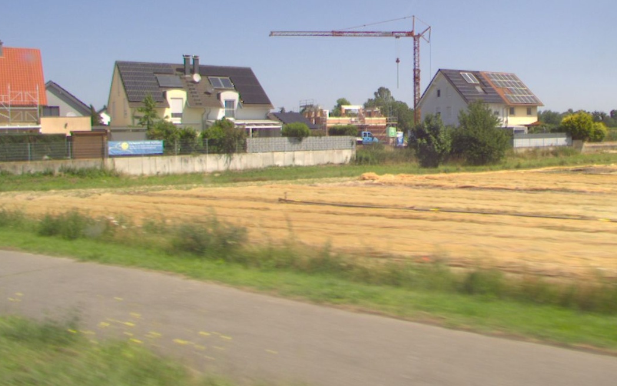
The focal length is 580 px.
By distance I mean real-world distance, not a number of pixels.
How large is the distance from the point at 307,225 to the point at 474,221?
4.79m

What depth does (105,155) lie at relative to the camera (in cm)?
4650

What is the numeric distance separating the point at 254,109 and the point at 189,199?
3879 centimetres

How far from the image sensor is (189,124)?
6038 centimetres

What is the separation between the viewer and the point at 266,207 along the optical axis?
70.3 feet

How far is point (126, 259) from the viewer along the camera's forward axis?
33.0 ft

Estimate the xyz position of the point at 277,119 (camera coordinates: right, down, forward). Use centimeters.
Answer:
(-332, -773, 6343)

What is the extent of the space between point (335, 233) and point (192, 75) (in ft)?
174

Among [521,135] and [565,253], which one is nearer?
[565,253]

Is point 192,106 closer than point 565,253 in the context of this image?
No

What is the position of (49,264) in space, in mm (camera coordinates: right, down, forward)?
(-4124, 1071, 10104)

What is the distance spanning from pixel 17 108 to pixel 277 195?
32863 millimetres

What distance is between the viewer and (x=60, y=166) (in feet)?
147

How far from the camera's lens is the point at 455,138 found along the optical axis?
61.6 m

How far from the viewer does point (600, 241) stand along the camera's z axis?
12.5 metres

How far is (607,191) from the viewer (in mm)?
26917

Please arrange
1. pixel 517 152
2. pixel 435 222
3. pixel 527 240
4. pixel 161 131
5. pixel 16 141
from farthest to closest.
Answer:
pixel 517 152, pixel 161 131, pixel 16 141, pixel 435 222, pixel 527 240

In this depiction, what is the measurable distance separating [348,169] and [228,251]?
4190 cm

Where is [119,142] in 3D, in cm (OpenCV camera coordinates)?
(-1431, -378, 4652)

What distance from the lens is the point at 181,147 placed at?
48972 millimetres

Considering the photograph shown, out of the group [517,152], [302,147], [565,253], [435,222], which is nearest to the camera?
[565,253]

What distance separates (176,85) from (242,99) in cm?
680

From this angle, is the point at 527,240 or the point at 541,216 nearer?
the point at 527,240
